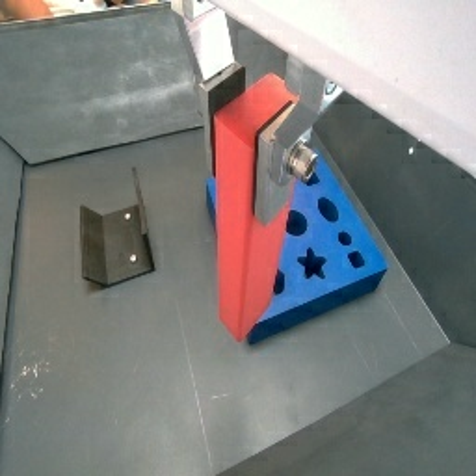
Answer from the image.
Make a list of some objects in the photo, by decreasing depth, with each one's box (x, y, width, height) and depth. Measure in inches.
black metal bracket: [80, 167, 74, 119], 19.7 in
blue shape sorter board: [206, 156, 181, 188], 17.7 in

